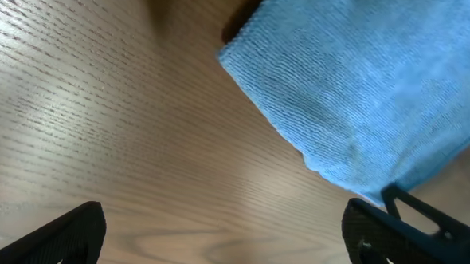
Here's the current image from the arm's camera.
**For the gripper to line up with the blue cloth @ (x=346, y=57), what vertical move in the tool frame is needed in cm? Say it as you would aloud.**
Up by four centimetres

**Teleop check — nudging the hand 6 centimetres forward, would it still be short of the blue cloth?**
Yes

**Which direction, left or right, aligns the end effector with the blue cloth?**
Right

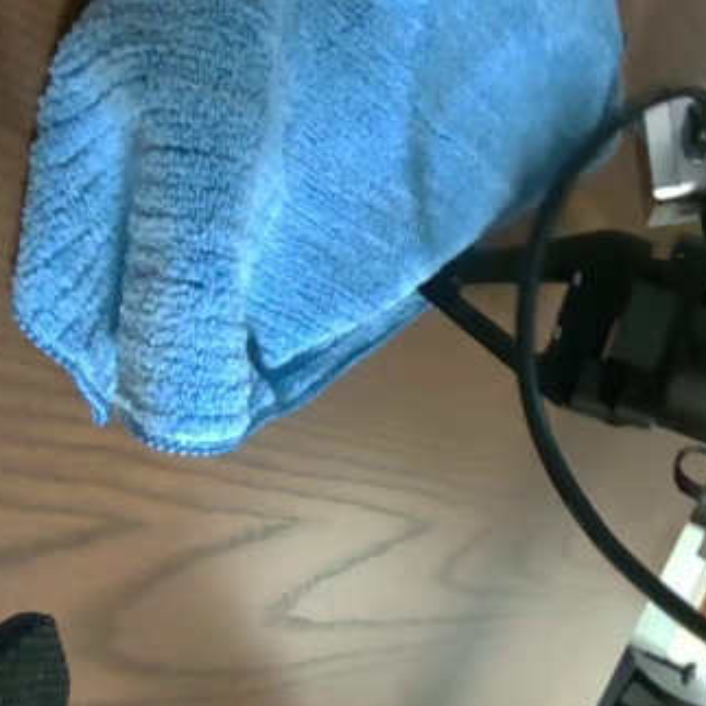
**For the gripper to line up with the blue cloth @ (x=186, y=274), what vertical move in the tool frame is needed in cm? Say it as you would aloud.**
Up by three centimetres

**Teleop check — nudging the hand 4 centimetres forward, would it still be short of the blue cloth?**
Yes

**Which direction, left or right, aligns the end effector with the blue cloth?**
Left

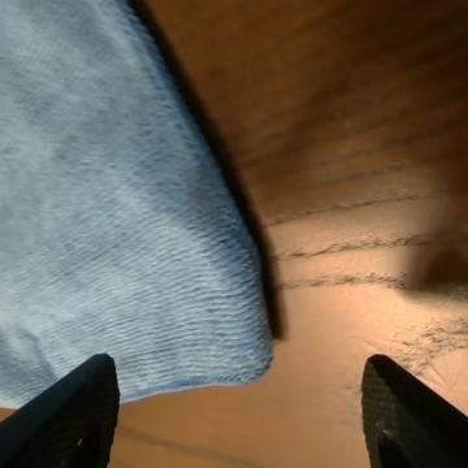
**For the gripper to line up with the blue cloth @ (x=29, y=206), what vertical move in the tool frame is needed in cm? Say it as you would aloud.**
Up by one centimetre

**Teleop check — nudging the hand 19 centimetres forward, would it still be short of the blue cloth?**
No

**Which direction, left or right, aligns the end effector with the blue cloth?**
Left

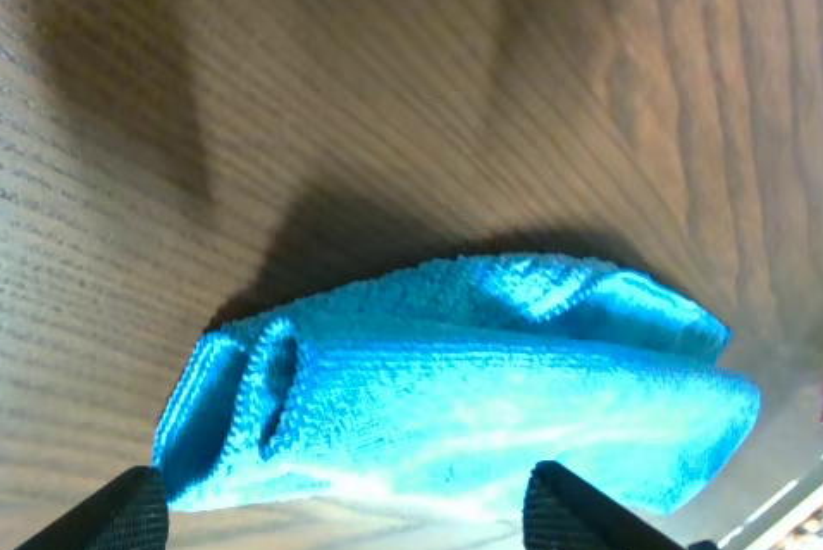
**Teleop check — nudging the hand 10 centimetres forward, would it still be short of the blue cloth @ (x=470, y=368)?**
No

**Which direction, left or right, aligns the end effector with the blue cloth?**
Right

